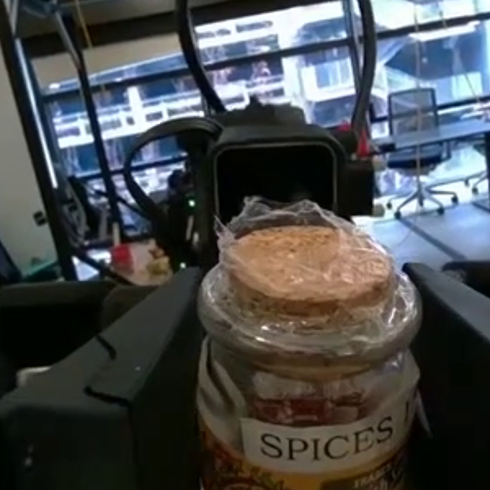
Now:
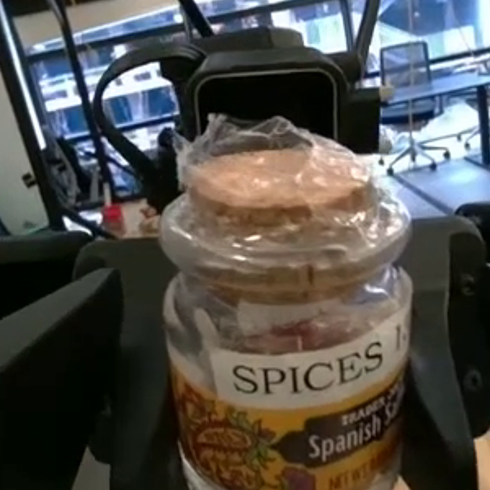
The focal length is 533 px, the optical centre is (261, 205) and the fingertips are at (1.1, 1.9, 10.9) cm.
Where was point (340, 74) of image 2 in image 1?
[339, 147]
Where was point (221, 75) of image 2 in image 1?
[236, 147]
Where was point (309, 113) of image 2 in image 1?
[313, 178]
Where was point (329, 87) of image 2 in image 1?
[329, 158]
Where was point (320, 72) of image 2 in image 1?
[322, 145]
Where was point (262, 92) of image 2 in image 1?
[271, 161]
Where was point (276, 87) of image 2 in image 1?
[284, 157]
